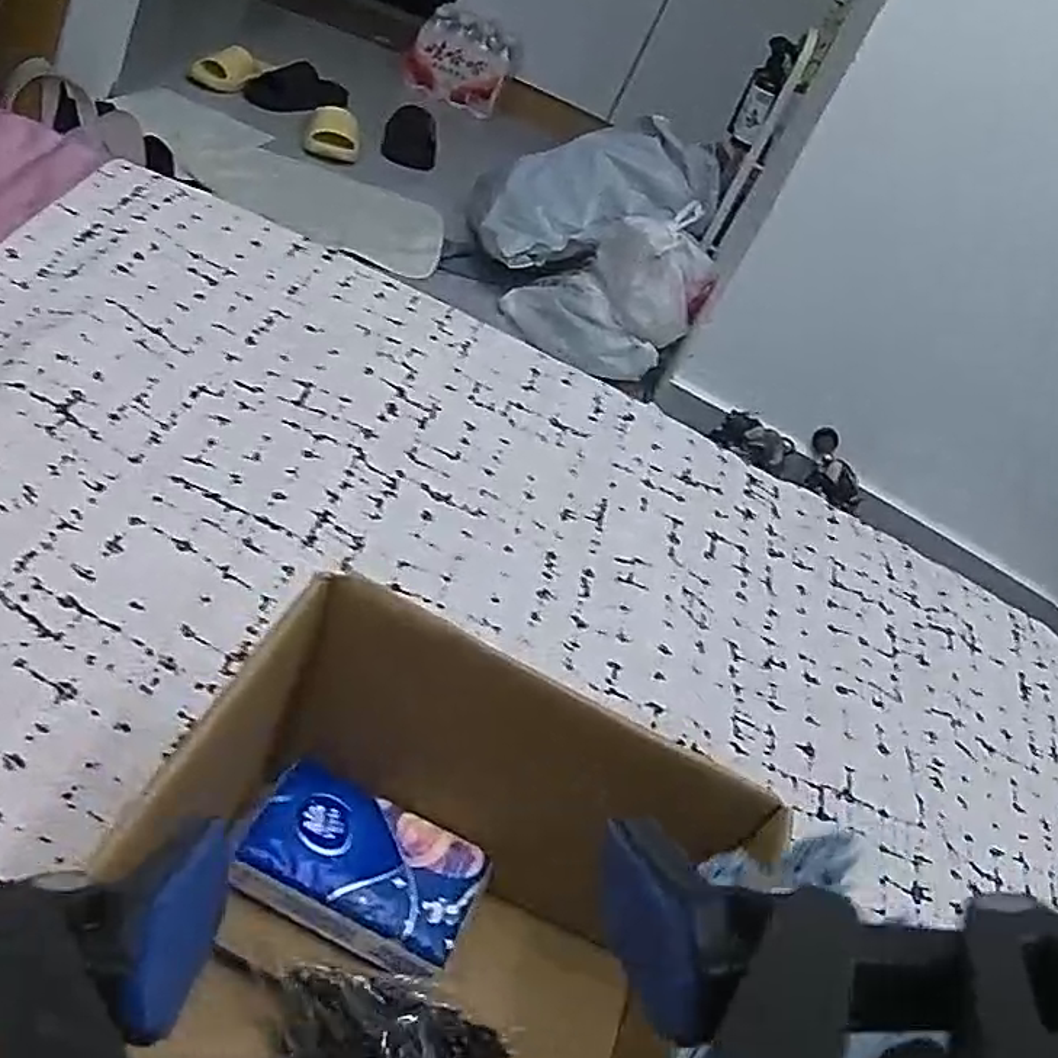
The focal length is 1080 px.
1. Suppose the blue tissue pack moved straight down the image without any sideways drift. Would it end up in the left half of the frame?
Yes.
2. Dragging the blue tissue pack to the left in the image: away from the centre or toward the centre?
Away from the centre.
